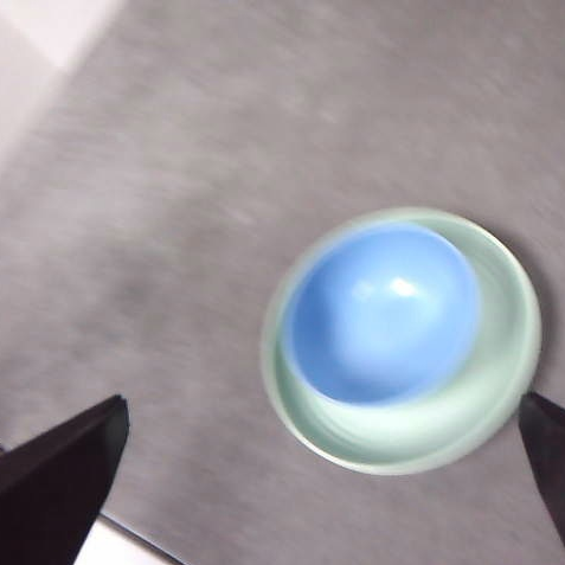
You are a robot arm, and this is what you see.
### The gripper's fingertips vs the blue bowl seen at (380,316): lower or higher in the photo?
Lower

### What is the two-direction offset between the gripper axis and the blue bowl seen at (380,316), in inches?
right 2 and down 4

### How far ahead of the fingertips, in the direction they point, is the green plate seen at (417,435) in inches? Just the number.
8

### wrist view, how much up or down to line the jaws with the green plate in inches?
down 6

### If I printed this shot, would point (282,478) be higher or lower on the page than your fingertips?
Lower

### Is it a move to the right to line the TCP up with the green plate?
Yes

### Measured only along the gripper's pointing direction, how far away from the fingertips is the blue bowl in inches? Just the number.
11

